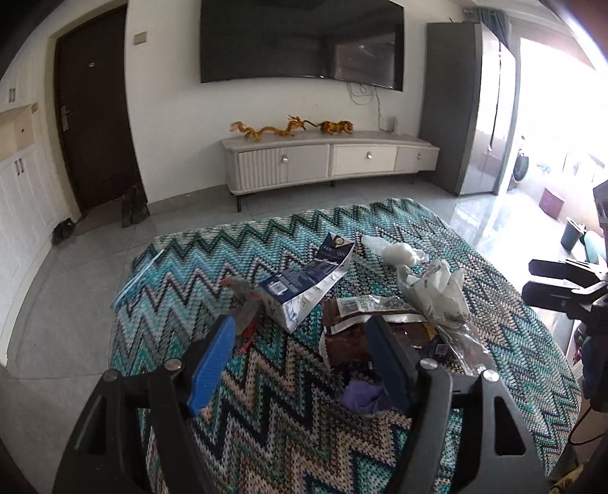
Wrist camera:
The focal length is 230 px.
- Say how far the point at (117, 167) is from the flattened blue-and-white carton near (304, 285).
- Roughly 2.22 metres.
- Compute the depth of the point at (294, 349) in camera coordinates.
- Roughly 0.23 metres.
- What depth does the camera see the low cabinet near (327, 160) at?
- Roughly 1.42 metres.
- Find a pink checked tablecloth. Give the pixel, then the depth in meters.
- This photo doesn't show any pink checked tablecloth.
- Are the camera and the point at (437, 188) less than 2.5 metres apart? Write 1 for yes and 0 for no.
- 1
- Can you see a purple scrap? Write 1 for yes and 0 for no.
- 1
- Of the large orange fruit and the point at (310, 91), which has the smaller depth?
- I can't see the large orange fruit here.
